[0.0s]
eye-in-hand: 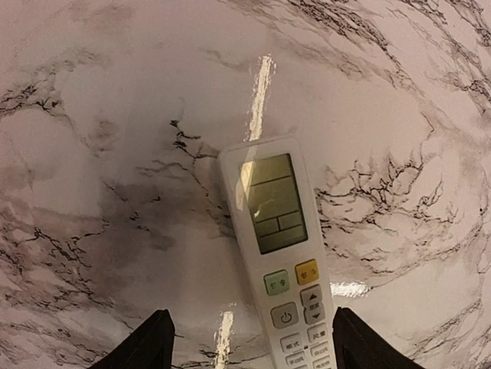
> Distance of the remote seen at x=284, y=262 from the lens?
118 millimeters, roughly.
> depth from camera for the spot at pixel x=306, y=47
Approximately 120 millimeters.
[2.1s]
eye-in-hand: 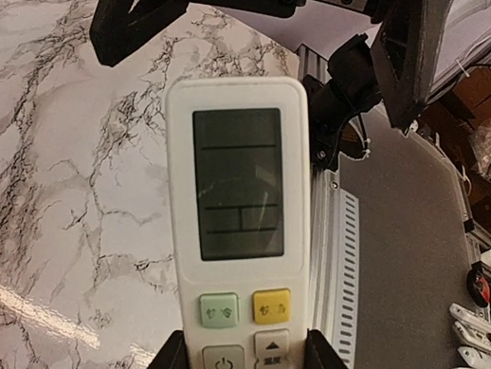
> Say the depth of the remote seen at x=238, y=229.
That's 76 millimeters.
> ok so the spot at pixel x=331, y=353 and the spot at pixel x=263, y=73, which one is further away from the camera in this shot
It would be the spot at pixel x=263, y=73.
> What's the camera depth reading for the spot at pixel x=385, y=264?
About 418 millimeters.
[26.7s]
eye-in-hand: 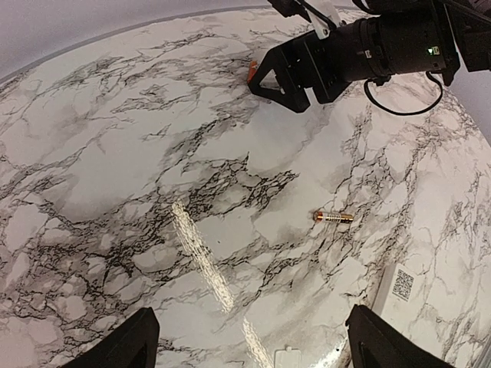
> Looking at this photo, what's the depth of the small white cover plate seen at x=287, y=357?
197 millimeters or so.
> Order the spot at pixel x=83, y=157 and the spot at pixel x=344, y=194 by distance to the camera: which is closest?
The spot at pixel x=83, y=157 is closer to the camera.
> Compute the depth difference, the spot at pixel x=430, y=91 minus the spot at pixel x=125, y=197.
By about 215 millimeters.
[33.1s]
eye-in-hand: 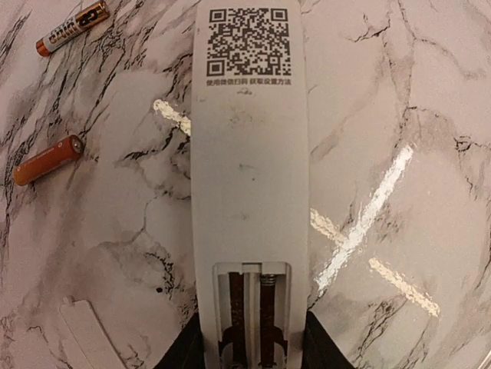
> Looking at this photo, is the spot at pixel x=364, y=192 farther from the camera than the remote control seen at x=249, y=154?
yes
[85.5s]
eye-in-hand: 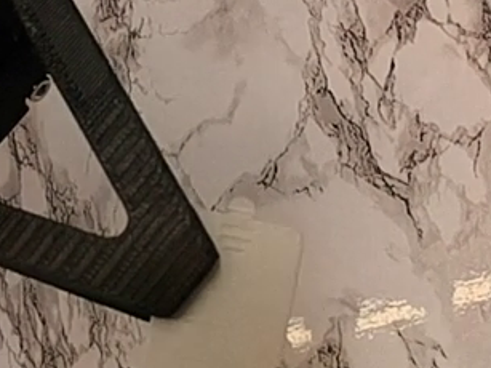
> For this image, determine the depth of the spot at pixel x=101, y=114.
Its depth is about 86 millimeters.
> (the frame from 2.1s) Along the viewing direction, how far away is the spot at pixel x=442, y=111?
Roughly 1827 millimeters from the viewpoint.
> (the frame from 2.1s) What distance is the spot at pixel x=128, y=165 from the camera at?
Around 303 millimeters.
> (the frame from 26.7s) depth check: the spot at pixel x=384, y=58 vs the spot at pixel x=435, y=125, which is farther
The spot at pixel x=435, y=125 is further away.
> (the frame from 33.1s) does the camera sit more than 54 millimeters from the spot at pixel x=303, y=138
yes
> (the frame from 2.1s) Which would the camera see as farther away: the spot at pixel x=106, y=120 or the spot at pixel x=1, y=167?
The spot at pixel x=106, y=120 lies farther out.
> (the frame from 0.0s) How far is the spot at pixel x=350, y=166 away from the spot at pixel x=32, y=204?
Roughly 168 millimeters.
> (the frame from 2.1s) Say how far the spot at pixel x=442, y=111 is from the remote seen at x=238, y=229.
About 2250 millimeters apart.
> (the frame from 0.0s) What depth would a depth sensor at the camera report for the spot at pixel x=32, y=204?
Depth: 101 millimeters.
